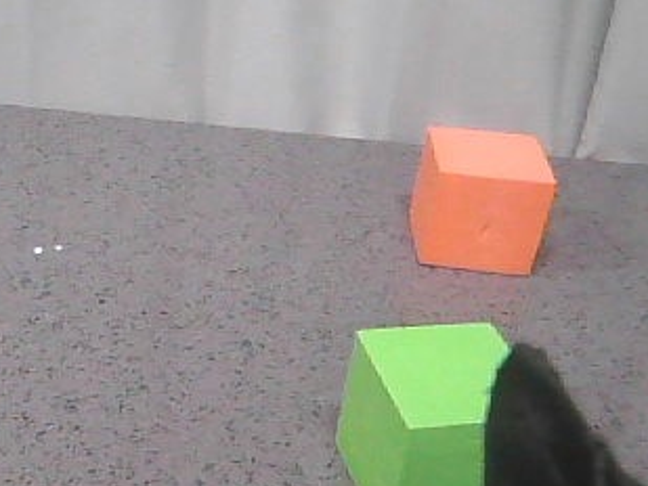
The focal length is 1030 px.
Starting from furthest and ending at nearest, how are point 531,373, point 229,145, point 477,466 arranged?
point 229,145
point 477,466
point 531,373

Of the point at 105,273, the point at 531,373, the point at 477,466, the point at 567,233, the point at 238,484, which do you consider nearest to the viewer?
the point at 531,373

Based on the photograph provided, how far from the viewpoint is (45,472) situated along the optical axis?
416mm

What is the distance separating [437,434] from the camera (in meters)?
0.385

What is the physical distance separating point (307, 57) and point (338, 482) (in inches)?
13.73

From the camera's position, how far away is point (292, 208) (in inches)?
24.89

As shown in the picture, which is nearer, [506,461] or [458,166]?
[506,461]

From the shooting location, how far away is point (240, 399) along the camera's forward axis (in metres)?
0.472

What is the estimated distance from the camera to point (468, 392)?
40.1 cm

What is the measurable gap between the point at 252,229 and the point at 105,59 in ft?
0.599

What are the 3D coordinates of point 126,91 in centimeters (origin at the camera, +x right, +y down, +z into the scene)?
(-13.7, -10.6, 70.6)

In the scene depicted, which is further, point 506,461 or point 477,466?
point 477,466

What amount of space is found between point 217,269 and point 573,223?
9.17 inches

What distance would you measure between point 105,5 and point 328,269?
0.247m

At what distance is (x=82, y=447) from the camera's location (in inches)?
16.98

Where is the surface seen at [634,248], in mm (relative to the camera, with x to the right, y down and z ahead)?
(183, 3, 642)

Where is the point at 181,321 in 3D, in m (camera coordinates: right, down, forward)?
(-0.072, 0.040, 0.518)

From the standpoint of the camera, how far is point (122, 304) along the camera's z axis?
52.3 centimetres

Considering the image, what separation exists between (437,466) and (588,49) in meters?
0.399

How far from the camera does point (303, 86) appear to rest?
0.711 metres

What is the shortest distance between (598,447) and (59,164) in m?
0.584

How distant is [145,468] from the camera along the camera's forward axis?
426mm

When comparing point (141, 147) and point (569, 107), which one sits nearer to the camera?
point (141, 147)
